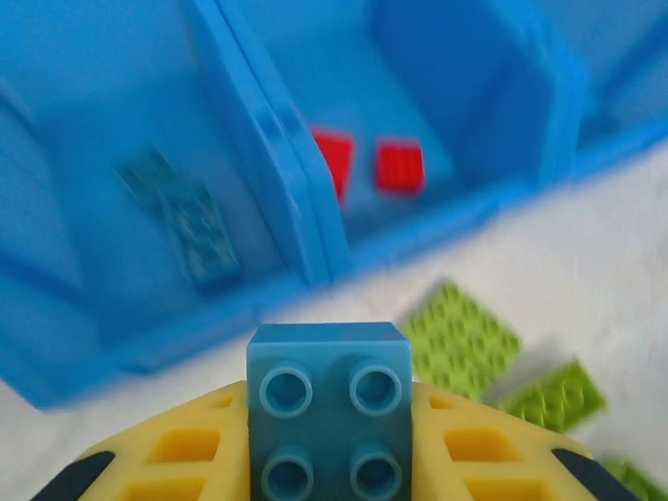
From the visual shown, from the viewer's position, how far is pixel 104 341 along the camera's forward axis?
0.250 metres

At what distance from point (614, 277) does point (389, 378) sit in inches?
11.67

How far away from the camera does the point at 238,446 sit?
0.215 ft

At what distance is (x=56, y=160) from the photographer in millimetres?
291

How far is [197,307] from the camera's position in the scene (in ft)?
0.859

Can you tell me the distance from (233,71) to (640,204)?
32.2 cm

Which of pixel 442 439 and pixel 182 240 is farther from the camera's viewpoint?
pixel 182 240

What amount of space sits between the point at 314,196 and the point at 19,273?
14.9 centimetres

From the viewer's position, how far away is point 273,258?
27.6cm

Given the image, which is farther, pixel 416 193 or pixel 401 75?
pixel 401 75

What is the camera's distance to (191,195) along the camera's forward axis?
0.266m

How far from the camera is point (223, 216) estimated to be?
28.5 centimetres

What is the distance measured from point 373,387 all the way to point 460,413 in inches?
0.65

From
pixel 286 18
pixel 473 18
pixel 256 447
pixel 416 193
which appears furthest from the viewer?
pixel 286 18

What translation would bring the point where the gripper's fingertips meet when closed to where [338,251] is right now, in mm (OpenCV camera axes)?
(5, -36, 116)

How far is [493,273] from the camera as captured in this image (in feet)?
0.949

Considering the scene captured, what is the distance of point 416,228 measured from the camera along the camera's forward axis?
23.6 cm

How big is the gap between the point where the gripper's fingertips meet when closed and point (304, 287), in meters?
0.127

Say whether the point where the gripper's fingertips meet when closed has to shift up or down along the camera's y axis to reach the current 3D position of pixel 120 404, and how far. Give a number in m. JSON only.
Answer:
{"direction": "down", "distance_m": 0.055}

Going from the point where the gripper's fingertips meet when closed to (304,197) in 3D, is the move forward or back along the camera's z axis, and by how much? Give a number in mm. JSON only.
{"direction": "forward", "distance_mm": 89}

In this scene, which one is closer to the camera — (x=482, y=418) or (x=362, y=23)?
(x=482, y=418)

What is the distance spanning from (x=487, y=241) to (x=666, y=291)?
0.135m

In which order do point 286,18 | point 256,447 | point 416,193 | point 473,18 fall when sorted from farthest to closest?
point 286,18 > point 416,193 > point 473,18 > point 256,447

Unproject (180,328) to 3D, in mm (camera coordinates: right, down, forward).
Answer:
(-74, 38, 205)

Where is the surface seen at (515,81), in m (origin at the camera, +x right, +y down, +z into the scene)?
(0.108, -0.098, 0.234)

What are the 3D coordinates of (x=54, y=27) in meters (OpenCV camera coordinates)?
(-0.174, -0.143, 0.258)

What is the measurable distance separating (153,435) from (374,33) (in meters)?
0.363
